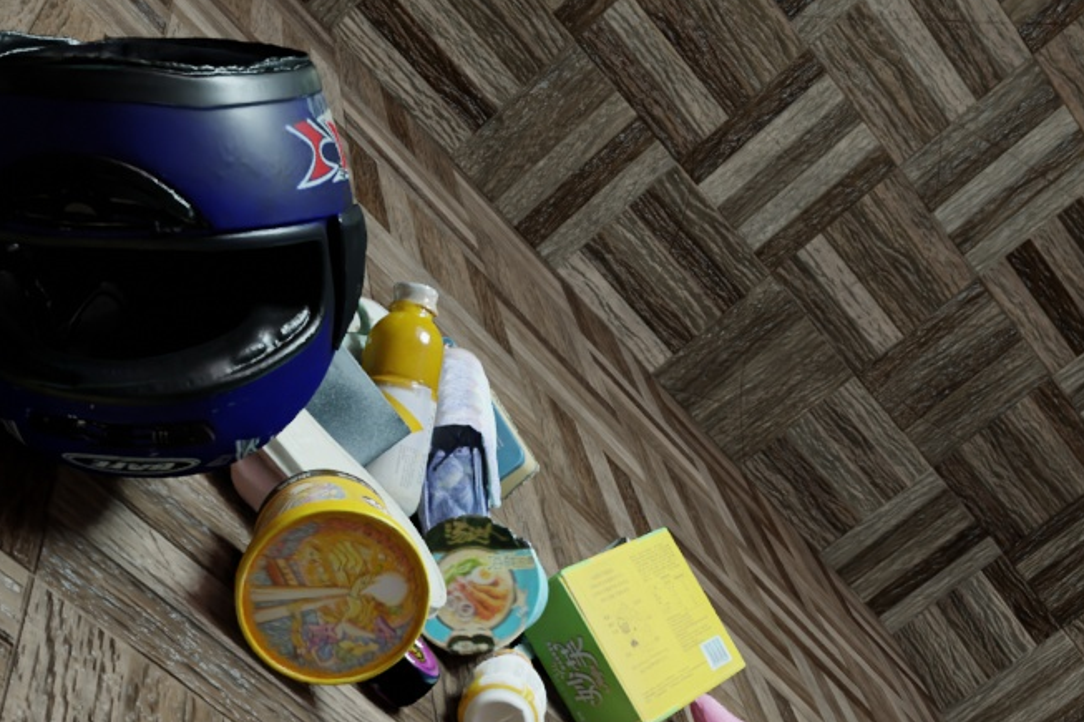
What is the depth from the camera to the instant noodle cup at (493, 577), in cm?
123.0
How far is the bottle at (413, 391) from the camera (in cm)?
122.5
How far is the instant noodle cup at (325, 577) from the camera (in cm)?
97.0
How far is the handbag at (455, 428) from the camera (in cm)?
135.5
